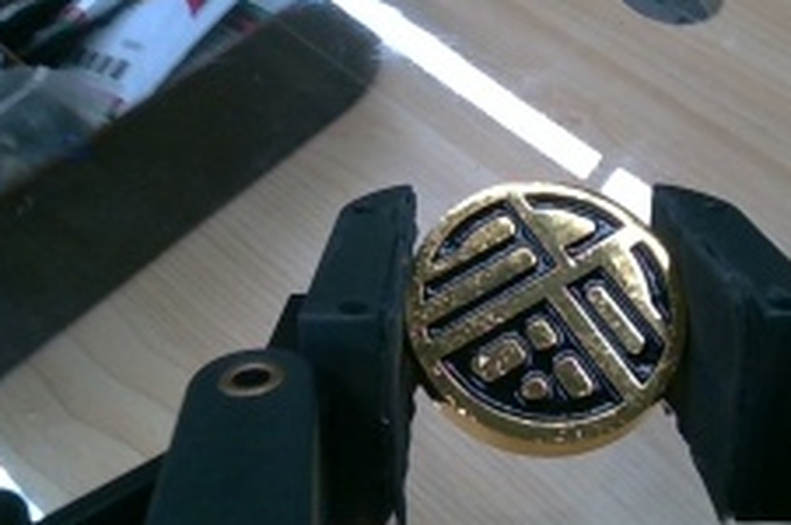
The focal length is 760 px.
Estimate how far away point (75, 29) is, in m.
0.254
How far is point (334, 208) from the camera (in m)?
0.264
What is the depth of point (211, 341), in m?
0.232
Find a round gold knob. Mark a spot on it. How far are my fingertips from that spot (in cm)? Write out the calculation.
Where the fingertips would meet: at (527, 236), depth ≈ 11.2 cm
Round gold knob: at (544, 302), depth ≈ 8.9 cm
Ahead = object depth - fingertip depth = 8.9 - 11.2 = -2.3 cm
Right of the fingertips ≈ 0.0 cm
Down from the fingertips ≈ 0.6 cm
Straight-line distance = sqrt(ahead^2 + right^2 + down^2) = sqrt((-2.3)^2 + 0.0^2 + 0.6^2) = 2.4 cm
